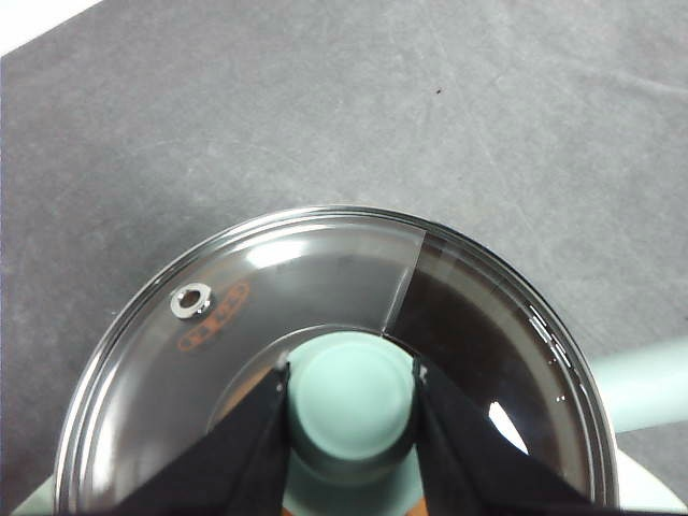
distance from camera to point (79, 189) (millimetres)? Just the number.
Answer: 342
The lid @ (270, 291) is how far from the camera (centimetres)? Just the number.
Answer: 16.9
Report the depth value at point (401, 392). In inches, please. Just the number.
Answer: 4.1
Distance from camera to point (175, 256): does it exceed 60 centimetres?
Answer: no
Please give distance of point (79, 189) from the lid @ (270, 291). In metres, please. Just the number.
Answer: 0.244
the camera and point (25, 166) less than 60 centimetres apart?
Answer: yes
